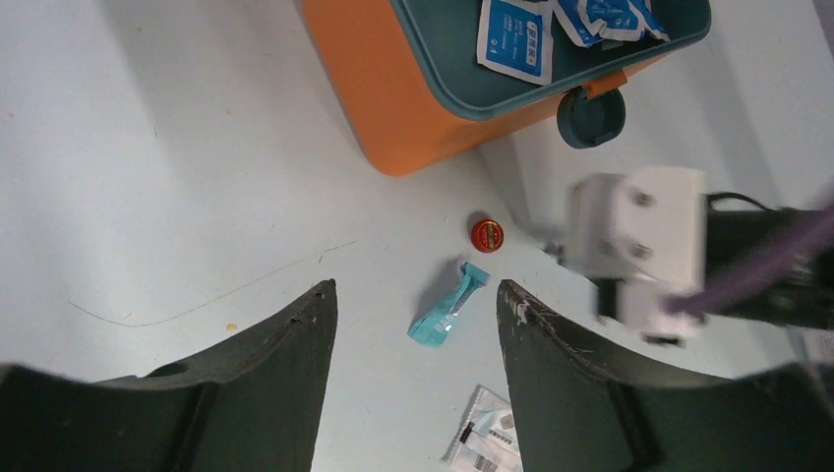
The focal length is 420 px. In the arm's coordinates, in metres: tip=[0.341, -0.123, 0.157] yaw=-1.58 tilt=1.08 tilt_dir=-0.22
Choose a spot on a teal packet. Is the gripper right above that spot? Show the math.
Teal packet: pixel (430, 328)
Going straight down, the gripper lands at: (340, 299)
Offset right in the picture ≈ 0.065 m
Offset up in the picture ≈ -0.020 m
Picture right, in the arm's axes = (cos(yaw), sin(yaw)) = (cos(-1.58), sin(-1.58)) = (-0.009, -1.000)
Picture up, in the arm's axes = (-sin(yaw), cos(yaw)) = (1.000, -0.009)
Move = offset right × picture right + offset up × picture up = 0.065 × (-0.009, -1.000) + (-0.020) × (1.000, -0.009) = (-0.021, -0.065) m
Goal = tip + move = (0.341, -0.123) + (-0.021, -0.065) = (0.320, -0.188) m
Distance to move = √((-0.021)² + (-0.065)²) = 0.068 m
Lined up (within 0.02 m)? 0.068 ≥ 0.02, so no
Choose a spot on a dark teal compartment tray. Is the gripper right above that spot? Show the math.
Dark teal compartment tray: pixel (479, 93)
Going straight down, the gripper lands at: (340, 299)
Offset right in the picture ≈ 0.053 m
Offset up in the picture ≈ 0.107 m
Picture right, in the arm's axes = (cos(yaw), sin(yaw)) = (cos(-1.58), sin(-1.58)) = (-0.009, -1.000)
Picture up, in the arm's axes = (-sin(yaw), cos(yaw)) = (1.000, -0.009)
Move = offset right × picture right + offset up × picture up = 0.053 × (-0.009, -1.000) + 0.107 × (1.000, -0.009) = (0.107, -0.054) m
Goal = tip + move = (0.341, -0.123) + (0.107, -0.054) = (0.448, -0.177) m
Distance to move = √(0.107² + (-0.054)²) = 0.120 m
Lined up (within 0.02 m)? 0.120 ≥ 0.02, so no
